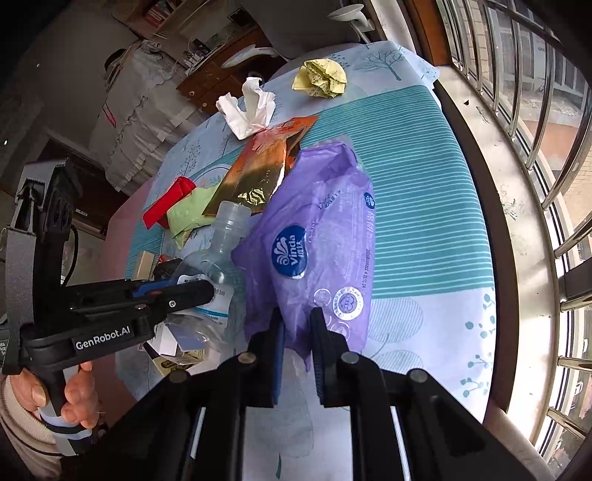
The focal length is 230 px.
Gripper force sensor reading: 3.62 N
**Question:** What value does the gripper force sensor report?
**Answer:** 3.62 N

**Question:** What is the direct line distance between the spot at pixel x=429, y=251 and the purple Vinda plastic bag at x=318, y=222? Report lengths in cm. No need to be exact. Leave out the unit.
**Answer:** 9

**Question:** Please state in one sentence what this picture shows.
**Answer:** A gripper is positioned over a cloth-covered table holding a purple plastic package, a clear plastic bottle, crumpled paper and other assorted items.

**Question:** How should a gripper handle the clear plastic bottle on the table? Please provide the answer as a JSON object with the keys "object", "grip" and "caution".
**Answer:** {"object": "clear plastic bottle", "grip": "close the fingers gently around the body of the bottle", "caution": "avoid excessive force, as thin plastic may deform or slip"}

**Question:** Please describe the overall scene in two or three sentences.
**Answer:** The scene is an indoor space beside a window fitted with metal bars, where a table with a blue and teal patterned cloth holds various discarded-looking items. Black gripper fingers extend from the bottom of the view, and a person's hand is visible at the lower left, near a black device bearing the word GenRobot. A chair and wooden furniture can be seen in the background.

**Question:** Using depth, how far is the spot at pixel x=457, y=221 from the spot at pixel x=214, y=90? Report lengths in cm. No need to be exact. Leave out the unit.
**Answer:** 149

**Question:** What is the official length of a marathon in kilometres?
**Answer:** 42.195 kilometres

